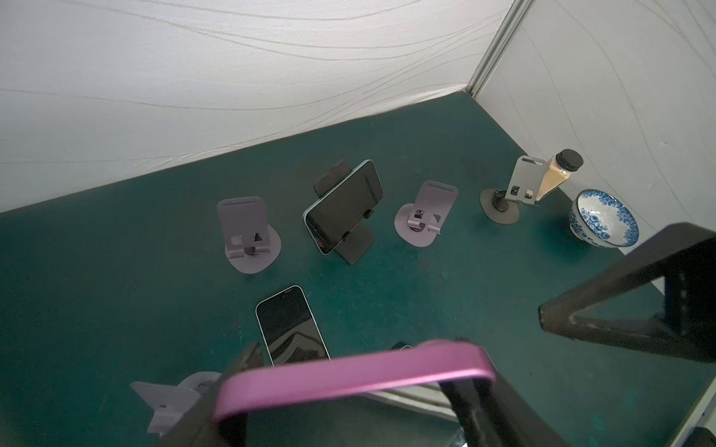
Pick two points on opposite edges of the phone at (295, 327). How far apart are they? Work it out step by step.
Physical size: about 7.3 cm
Edge pixels: (264, 340), (314, 320)
Size in pixels = sqrt((314 - 264)^2 + (340 - 320)^2) = 54 px
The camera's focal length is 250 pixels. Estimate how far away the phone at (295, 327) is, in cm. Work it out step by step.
Distance = focal length * physical size / size in pixels = 250 * 7.3 / 54 = 33.8 cm
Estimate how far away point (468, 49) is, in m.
0.613
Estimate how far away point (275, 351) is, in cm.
34.8
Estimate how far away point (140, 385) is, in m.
0.217
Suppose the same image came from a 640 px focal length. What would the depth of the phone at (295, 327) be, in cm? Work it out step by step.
Distance = focal length * physical size / size in pixels = 640 * 7.3 / 54 = 86.5 cm
